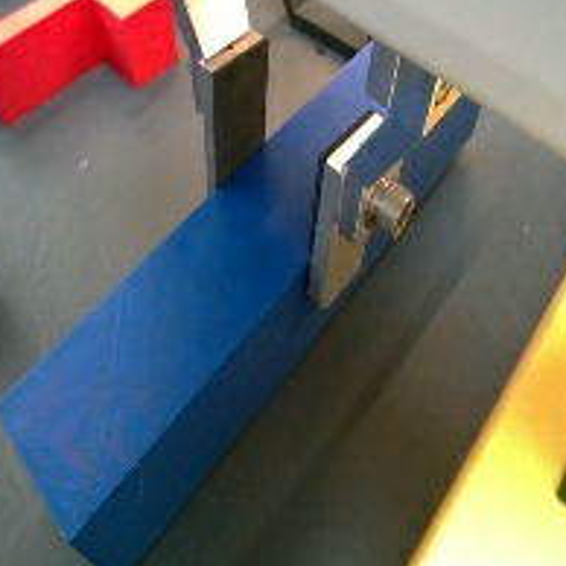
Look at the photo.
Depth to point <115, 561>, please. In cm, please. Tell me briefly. Roughly 12.8 cm.
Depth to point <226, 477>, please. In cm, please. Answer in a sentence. Its depth is about 14.5 cm.
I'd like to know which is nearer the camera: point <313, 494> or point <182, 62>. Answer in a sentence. It's point <313, 494>.
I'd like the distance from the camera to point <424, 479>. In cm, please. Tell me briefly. Approximately 14.6 cm.
